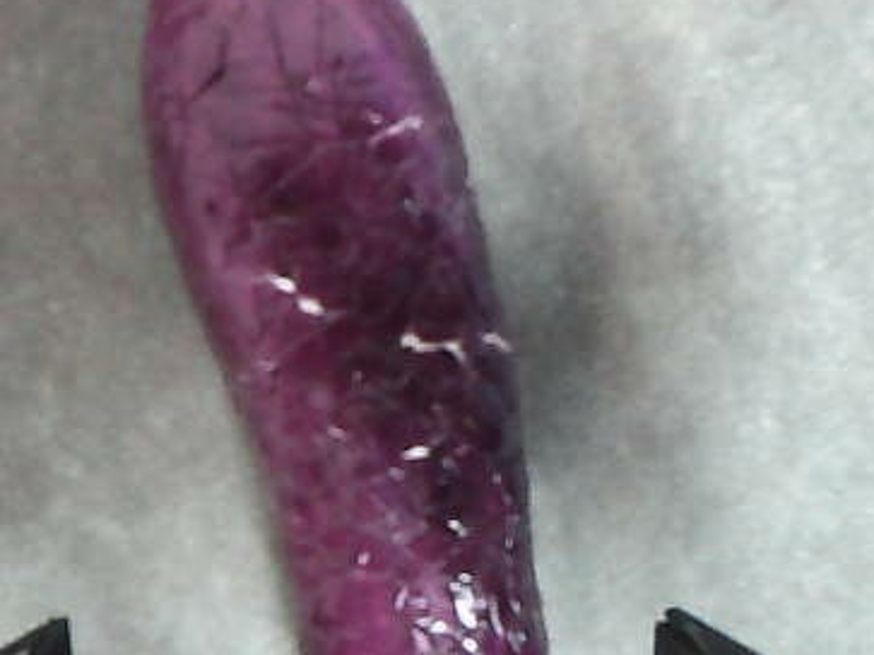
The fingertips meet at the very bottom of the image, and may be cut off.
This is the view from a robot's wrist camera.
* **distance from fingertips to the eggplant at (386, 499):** 2 centimeters
